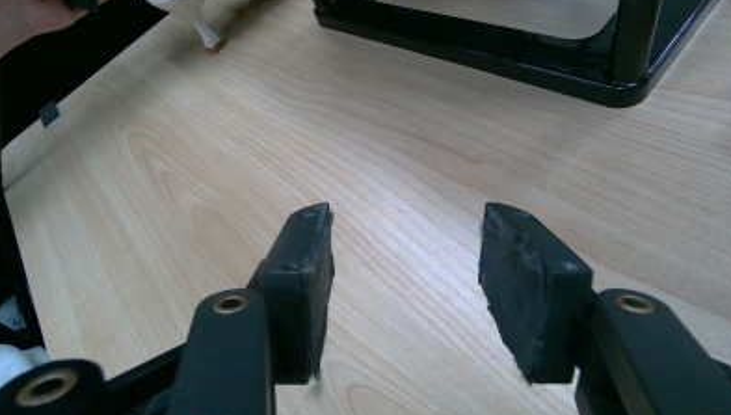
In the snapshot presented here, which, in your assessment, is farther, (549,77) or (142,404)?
(549,77)

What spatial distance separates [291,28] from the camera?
373mm

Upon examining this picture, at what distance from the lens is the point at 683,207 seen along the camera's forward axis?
169mm

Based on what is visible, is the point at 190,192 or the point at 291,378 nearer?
the point at 291,378

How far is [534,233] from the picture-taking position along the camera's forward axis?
85mm

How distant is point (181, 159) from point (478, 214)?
23.9 cm

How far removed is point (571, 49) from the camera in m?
0.224

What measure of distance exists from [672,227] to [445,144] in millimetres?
117

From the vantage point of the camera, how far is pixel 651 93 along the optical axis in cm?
20.4

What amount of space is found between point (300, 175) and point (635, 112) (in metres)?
0.191

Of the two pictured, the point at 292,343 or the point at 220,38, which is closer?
the point at 292,343

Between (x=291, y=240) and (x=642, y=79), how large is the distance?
0.667ft

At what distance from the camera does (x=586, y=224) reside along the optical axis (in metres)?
0.180

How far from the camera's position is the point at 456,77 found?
262 mm

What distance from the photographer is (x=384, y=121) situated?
0.863ft

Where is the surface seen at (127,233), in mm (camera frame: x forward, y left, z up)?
(295, 172, -19)

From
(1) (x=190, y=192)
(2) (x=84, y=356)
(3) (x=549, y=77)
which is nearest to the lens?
(3) (x=549, y=77)

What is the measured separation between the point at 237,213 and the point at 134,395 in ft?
0.694

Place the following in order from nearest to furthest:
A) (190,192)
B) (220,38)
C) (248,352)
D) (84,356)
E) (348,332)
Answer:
(248,352) → (348,332) → (84,356) → (190,192) → (220,38)

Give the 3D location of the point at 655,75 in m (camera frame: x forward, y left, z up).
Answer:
(0.200, -0.146, 0.067)

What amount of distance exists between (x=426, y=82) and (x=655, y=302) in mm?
226

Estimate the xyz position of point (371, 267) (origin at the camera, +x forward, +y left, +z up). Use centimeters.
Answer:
(20.8, -0.3, -3.1)

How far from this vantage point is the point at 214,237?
0.261 metres
